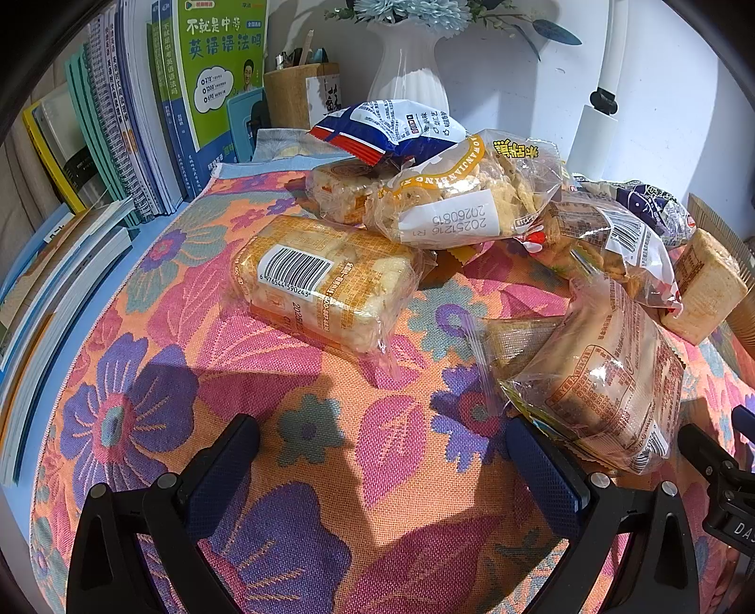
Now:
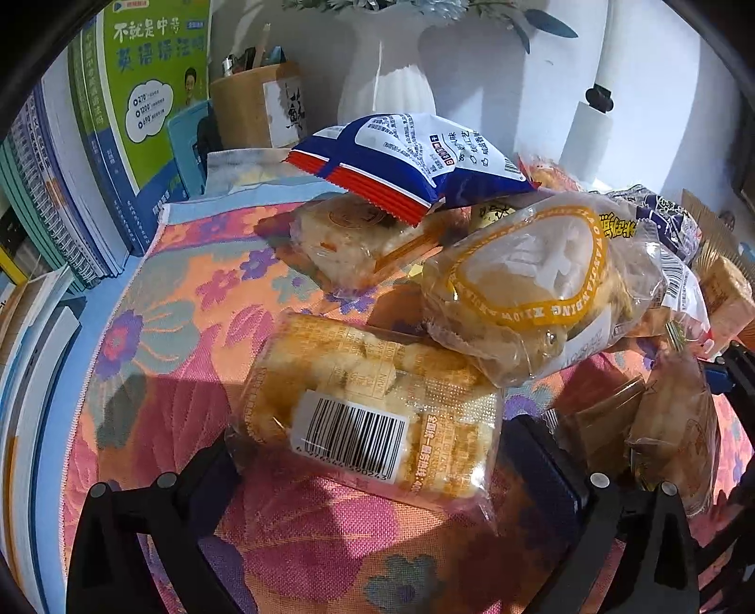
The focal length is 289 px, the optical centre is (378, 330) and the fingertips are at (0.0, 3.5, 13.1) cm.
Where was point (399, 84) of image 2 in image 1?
[413, 83]
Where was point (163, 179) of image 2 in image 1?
[220, 144]
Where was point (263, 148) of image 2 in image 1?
[302, 129]
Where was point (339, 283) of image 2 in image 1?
[331, 216]
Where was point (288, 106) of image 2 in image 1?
[326, 98]
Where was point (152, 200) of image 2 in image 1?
[208, 159]
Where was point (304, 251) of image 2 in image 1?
[312, 195]
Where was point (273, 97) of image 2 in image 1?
[314, 89]
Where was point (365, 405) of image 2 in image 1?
[308, 253]
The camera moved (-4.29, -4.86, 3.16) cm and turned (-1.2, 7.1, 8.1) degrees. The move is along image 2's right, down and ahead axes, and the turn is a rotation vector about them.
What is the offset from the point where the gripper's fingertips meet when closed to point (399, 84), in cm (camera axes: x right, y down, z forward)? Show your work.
Same point in image 1: (413, 83)
Lens distortion: too large to triangulate
Depth by eye: about 17.2 cm
Right of the camera: about 1.7 cm
Down from the camera: about -20.1 cm
From the fingertips = (right, down, depth) - fingertips = (1.7, -20.1, 17.2) - (0.0, 3.5, 13.1) = (1.7, -23.6, 4.1) cm
Between the fingers? no
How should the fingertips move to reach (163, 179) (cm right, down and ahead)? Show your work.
Same point in image 1: (220, 144)
Lens distortion: too large to triangulate
Depth by eye: about 17.8 cm
Right of the camera: about -19.2 cm
Down from the camera: about -13.5 cm
From the fingertips = (right, down, depth) - fingertips = (-19.2, -13.5, 17.8) - (0.0, 3.5, 13.1) = (-19.2, -17.0, 4.7) cm
Between the fingers? no
